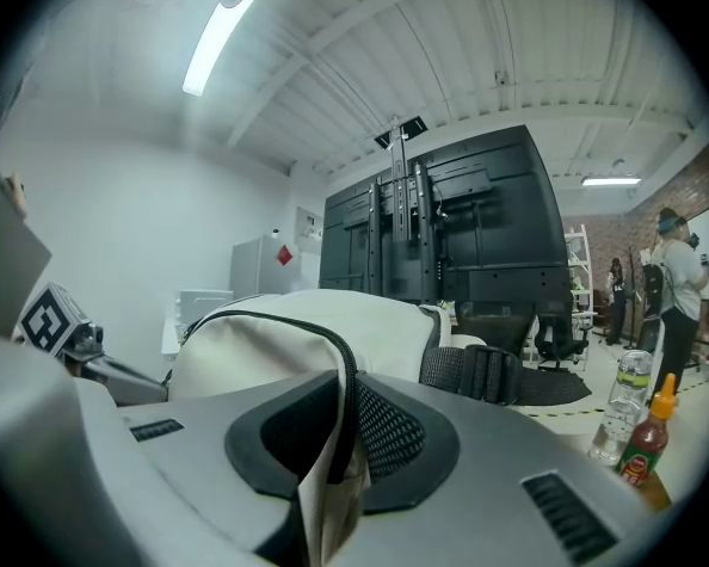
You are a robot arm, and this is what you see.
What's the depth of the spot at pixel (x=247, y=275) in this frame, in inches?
I'd estimate 59.1 in.

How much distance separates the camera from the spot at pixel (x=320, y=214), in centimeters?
Depth: 258.2 cm.

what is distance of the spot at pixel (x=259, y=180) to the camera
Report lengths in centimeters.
196.5 cm or so.

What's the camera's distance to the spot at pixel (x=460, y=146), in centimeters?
Roughly 61.3 cm from the viewpoint.

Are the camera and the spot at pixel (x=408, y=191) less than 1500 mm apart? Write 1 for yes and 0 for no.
1

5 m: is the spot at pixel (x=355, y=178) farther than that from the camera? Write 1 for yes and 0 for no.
0

